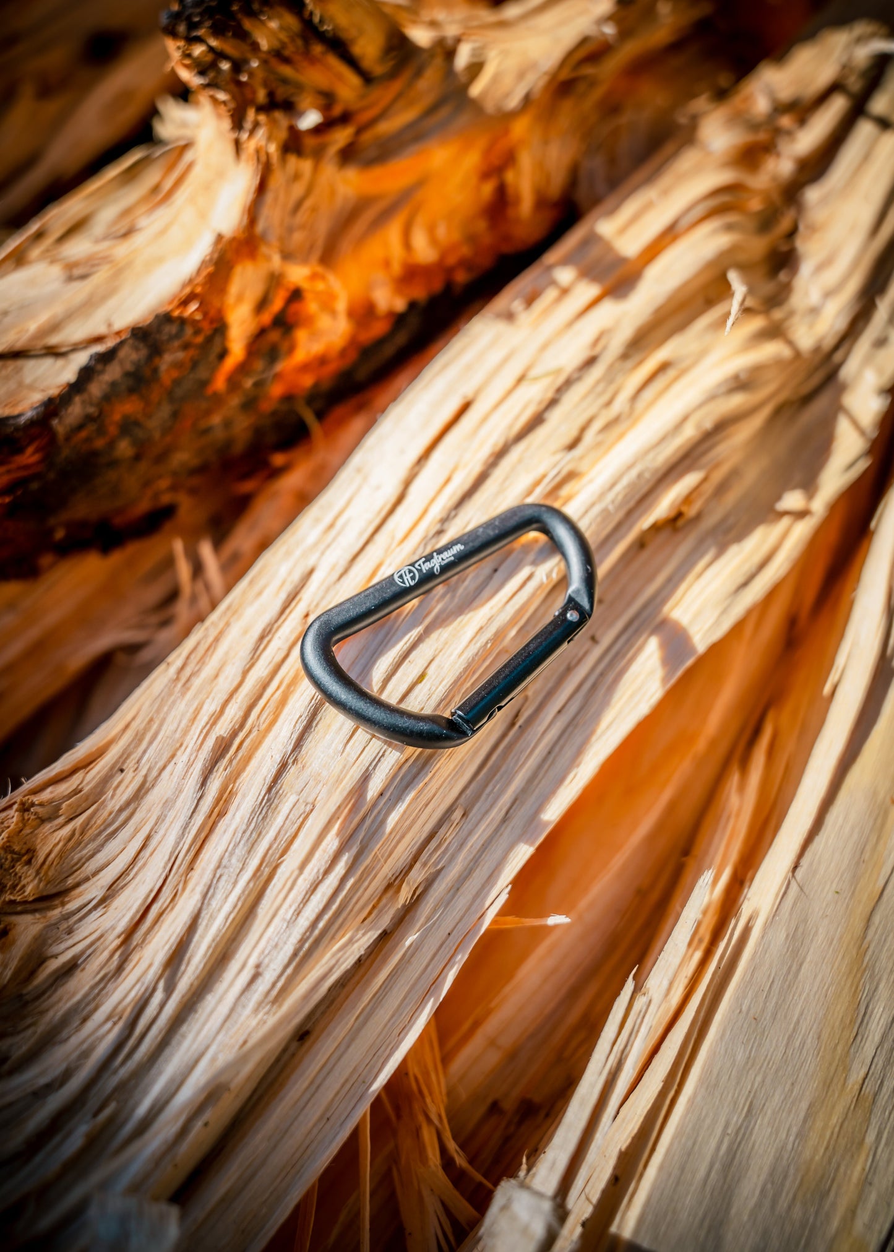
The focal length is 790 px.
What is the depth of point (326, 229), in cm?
24.4
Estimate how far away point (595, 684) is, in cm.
22.1
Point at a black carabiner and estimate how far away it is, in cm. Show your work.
Location: (424, 582)
Endpoints: (328, 700), (589, 548)
Apparent span = √((589 - 328)² + (700 - 548)²) = 302 px
True span ≈ 7.6 cm
Depth = focal length × true span / apparent span = 790 × 7.6 / 302 = 19.9 cm
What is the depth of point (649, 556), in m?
0.231
